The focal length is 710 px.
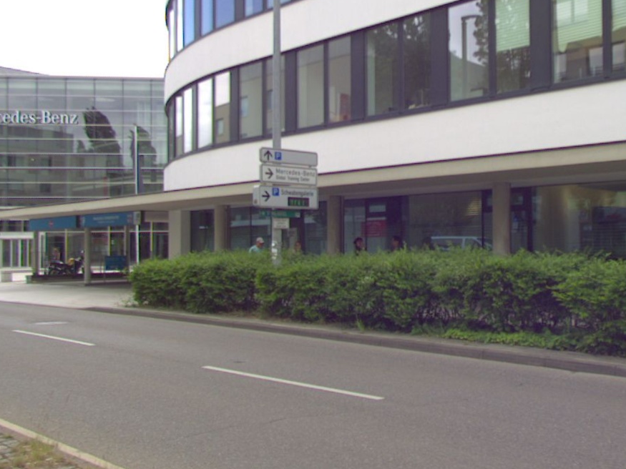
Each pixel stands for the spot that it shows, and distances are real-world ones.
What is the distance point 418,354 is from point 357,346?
1359 mm

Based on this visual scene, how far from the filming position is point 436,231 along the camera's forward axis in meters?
48.8

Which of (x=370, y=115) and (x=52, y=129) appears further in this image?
(x=52, y=129)

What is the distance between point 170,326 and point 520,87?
10.3m

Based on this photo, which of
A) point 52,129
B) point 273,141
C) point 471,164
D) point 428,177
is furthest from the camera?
point 52,129

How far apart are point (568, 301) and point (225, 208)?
1225cm

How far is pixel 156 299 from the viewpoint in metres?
17.7

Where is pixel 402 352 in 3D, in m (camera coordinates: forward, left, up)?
(11.40, -1.45, -1.83)

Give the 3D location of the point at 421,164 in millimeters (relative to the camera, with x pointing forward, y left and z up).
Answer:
(16632, -2561, 1621)

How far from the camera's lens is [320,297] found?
45.7 feet

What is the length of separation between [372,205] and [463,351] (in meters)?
8.33

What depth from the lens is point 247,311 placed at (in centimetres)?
1580

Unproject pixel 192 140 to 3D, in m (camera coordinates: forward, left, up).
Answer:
(24.68, 4.00, 3.08)

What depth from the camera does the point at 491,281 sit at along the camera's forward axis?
1074cm

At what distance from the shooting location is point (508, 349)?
10.6 meters

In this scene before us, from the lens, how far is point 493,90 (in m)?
15.3

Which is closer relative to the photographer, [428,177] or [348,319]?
[348,319]

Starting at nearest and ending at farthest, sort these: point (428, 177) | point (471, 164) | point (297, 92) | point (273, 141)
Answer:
point (428, 177) → point (471, 164) → point (297, 92) → point (273, 141)

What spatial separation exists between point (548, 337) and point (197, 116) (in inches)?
655

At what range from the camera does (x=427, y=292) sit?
39.4 feet

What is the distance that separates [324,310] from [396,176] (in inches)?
127

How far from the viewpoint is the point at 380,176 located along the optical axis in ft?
57.8

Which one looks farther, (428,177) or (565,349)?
(428,177)
